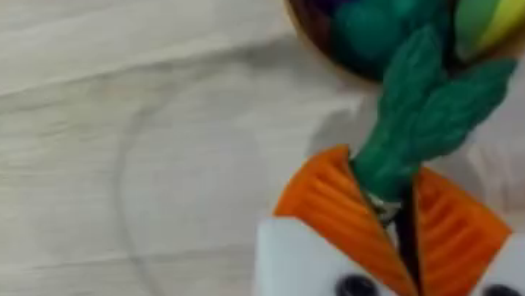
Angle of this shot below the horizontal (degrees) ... 79°
